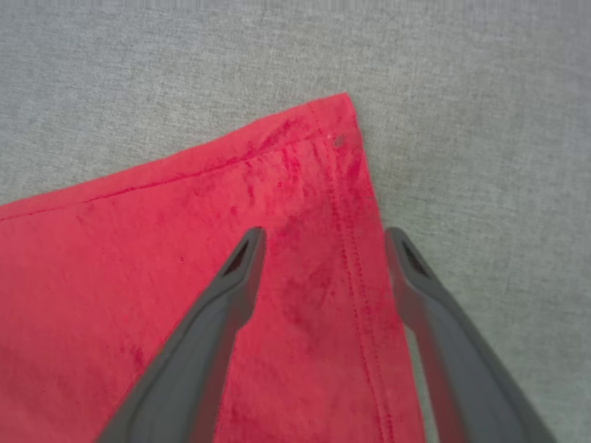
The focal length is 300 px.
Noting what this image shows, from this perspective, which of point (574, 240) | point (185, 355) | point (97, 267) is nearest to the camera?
point (185, 355)

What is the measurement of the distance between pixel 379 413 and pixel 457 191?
103mm

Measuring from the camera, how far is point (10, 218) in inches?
5.94

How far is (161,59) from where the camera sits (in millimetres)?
147

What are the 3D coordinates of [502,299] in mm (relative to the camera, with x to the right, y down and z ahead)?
(89, 34, 123)

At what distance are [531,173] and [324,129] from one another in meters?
0.09

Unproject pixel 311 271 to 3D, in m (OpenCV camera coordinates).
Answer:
(0.007, 0.022, 0.132)

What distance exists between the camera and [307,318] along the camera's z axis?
0.13 m

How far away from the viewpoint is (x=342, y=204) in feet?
0.43

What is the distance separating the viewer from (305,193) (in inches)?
5.21

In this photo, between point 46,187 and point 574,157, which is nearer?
point 574,157

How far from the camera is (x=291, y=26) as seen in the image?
14.1cm

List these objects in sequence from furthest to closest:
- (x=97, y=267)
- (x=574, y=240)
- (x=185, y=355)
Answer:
(x=97, y=267) > (x=574, y=240) > (x=185, y=355)

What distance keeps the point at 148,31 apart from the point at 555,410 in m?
0.26

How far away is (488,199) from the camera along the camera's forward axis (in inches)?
4.95

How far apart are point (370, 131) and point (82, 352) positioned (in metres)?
0.17

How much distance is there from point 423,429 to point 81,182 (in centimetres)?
19.2

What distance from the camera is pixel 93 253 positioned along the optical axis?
146 millimetres

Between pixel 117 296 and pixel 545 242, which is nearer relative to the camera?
pixel 545 242

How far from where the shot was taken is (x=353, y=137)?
0.420ft

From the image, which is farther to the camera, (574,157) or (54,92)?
(54,92)

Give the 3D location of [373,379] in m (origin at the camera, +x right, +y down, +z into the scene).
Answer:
(0.034, 0.068, 0.128)

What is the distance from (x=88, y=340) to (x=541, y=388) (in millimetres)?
206
